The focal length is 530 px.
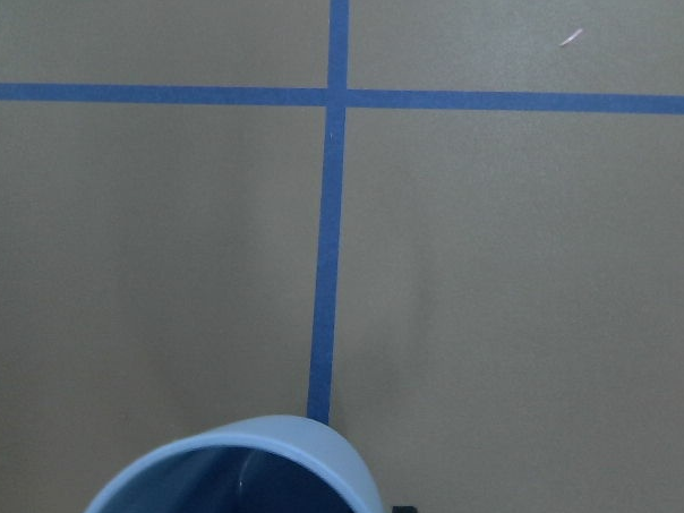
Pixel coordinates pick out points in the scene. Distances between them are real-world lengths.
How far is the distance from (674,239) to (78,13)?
1.066 feet

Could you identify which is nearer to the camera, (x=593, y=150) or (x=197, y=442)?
(x=197, y=442)

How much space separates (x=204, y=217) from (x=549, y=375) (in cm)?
17.6

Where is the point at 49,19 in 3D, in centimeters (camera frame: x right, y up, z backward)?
(-15.8, 12.8, -28.5)

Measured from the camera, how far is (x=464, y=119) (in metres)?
0.262

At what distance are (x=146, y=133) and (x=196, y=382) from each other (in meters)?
0.127

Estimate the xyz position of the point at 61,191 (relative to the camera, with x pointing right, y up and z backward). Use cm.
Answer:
(-14.0, 3.2, -26.3)

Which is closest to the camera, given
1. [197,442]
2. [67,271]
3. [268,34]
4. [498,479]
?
[197,442]

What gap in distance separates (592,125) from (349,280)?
14.2 centimetres

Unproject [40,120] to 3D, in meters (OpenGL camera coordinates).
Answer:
(-0.156, 0.070, -0.272)

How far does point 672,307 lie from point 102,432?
0.863 ft

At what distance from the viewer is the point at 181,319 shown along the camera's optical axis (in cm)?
24.7

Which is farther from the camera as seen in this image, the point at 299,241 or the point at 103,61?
the point at 103,61

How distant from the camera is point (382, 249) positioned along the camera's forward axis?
0.819ft

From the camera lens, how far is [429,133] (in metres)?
0.261

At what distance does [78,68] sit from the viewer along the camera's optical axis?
0.278 meters

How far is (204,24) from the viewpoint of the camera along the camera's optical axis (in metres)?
0.280

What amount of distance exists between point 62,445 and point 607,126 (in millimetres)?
297

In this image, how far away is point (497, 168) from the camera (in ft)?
0.838

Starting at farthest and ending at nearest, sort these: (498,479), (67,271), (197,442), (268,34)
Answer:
(268,34)
(67,271)
(498,479)
(197,442)

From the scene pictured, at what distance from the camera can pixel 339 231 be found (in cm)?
25.2

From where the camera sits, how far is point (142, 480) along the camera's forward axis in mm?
151
